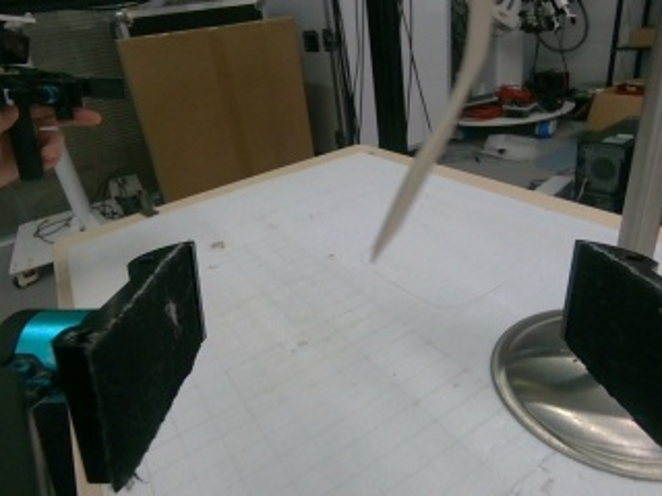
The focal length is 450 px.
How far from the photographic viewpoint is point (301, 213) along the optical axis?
0.619 m

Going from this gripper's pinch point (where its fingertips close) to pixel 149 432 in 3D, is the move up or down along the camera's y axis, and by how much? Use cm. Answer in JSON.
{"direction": "down", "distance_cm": 2.4}

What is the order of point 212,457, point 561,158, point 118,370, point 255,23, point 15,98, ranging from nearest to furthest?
point 118,370 → point 212,457 → point 15,98 → point 255,23 → point 561,158

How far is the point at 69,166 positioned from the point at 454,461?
251.9 cm

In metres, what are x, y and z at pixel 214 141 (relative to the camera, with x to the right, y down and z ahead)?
(-0.553, -0.505, 2.133)

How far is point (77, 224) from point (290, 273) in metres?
2.332

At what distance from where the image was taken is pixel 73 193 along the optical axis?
230.5 centimetres

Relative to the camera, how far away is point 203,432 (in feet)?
1.001

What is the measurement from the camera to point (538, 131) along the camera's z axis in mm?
2898

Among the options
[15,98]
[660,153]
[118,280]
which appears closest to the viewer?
[660,153]

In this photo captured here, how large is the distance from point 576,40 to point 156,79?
2.830 metres

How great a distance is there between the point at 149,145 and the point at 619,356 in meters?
2.204

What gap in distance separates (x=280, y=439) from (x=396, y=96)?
1.479m

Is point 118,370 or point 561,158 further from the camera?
point 561,158

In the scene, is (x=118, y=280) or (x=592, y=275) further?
(x=118, y=280)

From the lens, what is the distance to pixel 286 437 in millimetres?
292

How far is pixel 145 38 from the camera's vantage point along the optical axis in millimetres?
1871

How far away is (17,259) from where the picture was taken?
2129mm

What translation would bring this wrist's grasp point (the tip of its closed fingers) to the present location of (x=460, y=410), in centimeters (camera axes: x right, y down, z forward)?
(7.4, 9.9, 17.9)

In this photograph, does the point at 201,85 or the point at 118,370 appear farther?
the point at 201,85

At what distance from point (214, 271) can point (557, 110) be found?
10.095 feet

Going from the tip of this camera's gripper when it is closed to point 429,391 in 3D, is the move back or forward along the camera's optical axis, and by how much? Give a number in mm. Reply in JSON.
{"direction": "forward", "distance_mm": 197}

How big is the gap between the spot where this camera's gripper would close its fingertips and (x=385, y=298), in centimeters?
30.6

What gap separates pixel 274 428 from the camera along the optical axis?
0.300 m

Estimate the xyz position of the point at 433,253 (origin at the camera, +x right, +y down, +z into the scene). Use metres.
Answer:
(0.108, 0.005, 0.474)

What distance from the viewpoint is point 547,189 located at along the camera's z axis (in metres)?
2.014

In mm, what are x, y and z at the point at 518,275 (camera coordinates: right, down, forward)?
(173, 26, 414)
